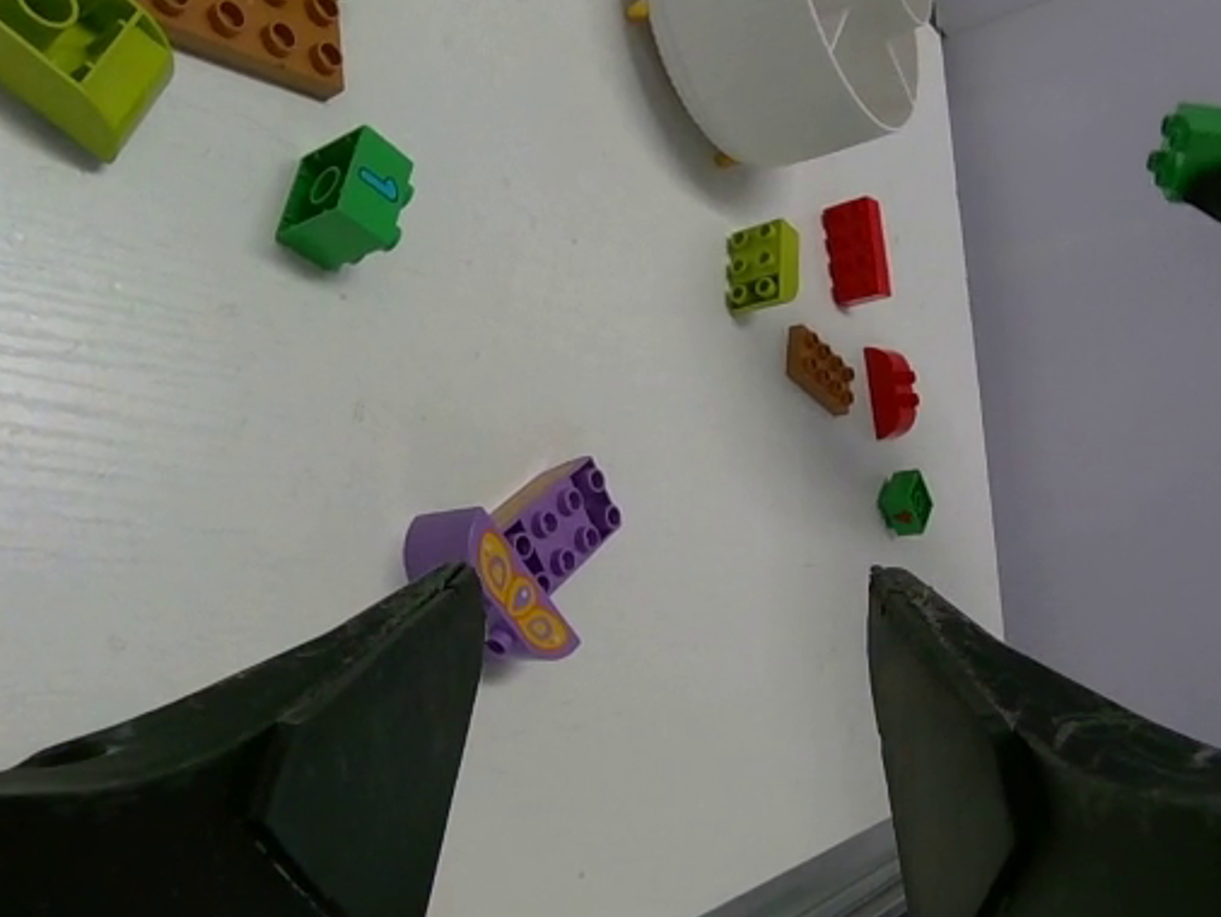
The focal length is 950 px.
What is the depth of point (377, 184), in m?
0.28
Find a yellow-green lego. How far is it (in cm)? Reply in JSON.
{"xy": [39, 18], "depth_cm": 21.6}
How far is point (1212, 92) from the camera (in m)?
0.82
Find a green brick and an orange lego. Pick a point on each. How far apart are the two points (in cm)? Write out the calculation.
Green brick: at (351, 191), depth ~ 27.2 cm
Orange lego: at (232, 10), depth ~ 26.9 cm
Gap in the image plane ~ 6.2 cm
Depth gap = 27.2 - 26.9 = 0.3 cm
Distance = sqrt(gap in the image plane**2 + depth gap**2) = sqrt(6.2**2 + 0.3**2) = 6.2 cm
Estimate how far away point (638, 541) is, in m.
0.41
